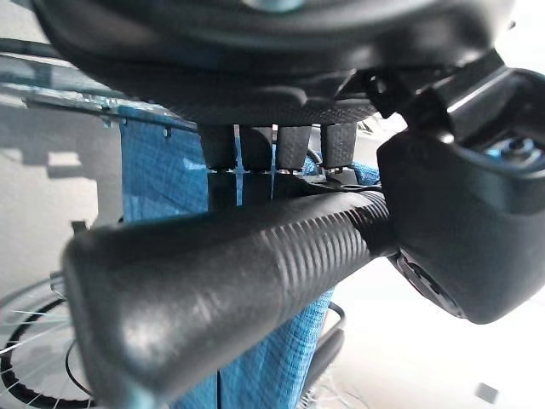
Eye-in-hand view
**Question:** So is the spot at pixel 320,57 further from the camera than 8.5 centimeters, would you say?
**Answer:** No.

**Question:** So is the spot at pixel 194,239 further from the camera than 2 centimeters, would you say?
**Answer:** Yes.

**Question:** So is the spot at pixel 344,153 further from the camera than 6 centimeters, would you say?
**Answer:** Yes.

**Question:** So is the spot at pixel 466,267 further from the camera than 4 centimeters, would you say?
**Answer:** Yes.

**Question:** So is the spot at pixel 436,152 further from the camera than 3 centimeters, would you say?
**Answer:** Yes.

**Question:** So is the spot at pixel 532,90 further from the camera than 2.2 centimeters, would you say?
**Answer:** Yes.

